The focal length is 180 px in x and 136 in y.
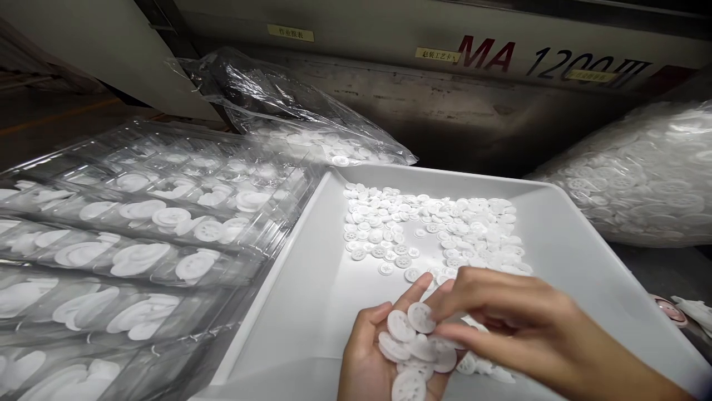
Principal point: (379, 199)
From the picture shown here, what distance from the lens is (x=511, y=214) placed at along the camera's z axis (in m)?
0.392

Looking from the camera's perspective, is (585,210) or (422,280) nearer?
(422,280)

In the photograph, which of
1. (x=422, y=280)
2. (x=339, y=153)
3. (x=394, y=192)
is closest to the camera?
(x=422, y=280)

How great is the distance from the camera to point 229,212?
0.721 ft

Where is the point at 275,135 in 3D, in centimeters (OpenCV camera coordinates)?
(-18.9, -15.5, 32.6)

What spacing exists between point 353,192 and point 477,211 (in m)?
0.280

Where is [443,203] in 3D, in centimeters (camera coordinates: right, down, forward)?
(14.9, 1.2, 41.0)

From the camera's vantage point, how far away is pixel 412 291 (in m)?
0.177

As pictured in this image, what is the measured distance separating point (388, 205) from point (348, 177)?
4.76 inches

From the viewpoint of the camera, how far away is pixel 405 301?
0.170 m

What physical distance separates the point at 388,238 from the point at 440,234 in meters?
0.110

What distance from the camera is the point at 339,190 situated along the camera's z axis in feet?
1.233

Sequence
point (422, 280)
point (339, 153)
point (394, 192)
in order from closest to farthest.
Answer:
point (422, 280)
point (339, 153)
point (394, 192)

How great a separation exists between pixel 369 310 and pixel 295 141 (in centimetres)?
35.2

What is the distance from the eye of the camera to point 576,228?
30.9 centimetres

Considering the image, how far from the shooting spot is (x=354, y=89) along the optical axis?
1.206ft

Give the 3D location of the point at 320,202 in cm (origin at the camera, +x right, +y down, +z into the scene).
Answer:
(-10.4, 0.6, 31.8)

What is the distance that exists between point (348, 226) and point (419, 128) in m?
0.365

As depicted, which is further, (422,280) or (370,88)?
(370,88)

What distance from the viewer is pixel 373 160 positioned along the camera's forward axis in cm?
36.5

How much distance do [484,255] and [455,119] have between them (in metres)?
0.387

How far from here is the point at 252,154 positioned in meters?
0.293
